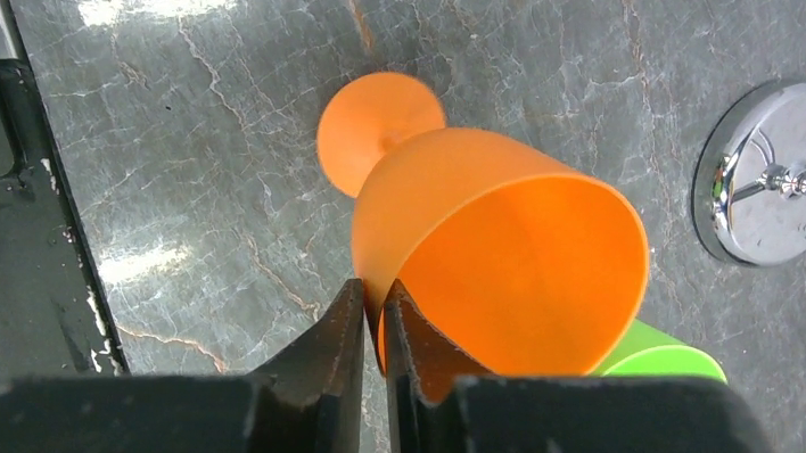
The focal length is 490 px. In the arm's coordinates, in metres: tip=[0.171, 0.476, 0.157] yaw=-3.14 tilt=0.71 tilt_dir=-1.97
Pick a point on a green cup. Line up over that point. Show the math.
Green cup: pixel (648, 354)
Going straight down, the gripper lands at: (296, 202)
Gap right in the image ~ 0.091 m
Gap up in the image ~ -0.028 m
Image right, in the arm's axes = (cos(yaw), sin(yaw)) = (cos(-3.14), sin(-3.14)) = (-1.000, -0.002)
Image up, in the arm's axes = (-sin(yaw), cos(yaw)) = (0.002, -1.000)
Move = gap right * image right + gap up * image up = 0.091 * (-1.000, -0.002) + (-0.028) * (0.002, -1.000) = (-0.091, 0.028) m
New position = tip + move = (0.171, 0.476) + (-0.091, 0.028) = (0.080, 0.504) m
Distance to move = sqrt((-0.091)**2 + 0.028**2) = 0.095 m
Lined up before moving (within 0.02 m)? 0.095 >= 0.02, so no
